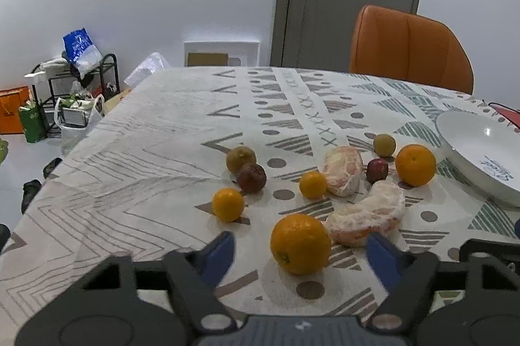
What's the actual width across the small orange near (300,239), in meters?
0.038m
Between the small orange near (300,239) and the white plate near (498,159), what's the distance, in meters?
0.344m
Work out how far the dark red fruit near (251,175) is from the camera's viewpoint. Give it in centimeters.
23.7cm
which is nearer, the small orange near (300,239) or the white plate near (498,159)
the small orange
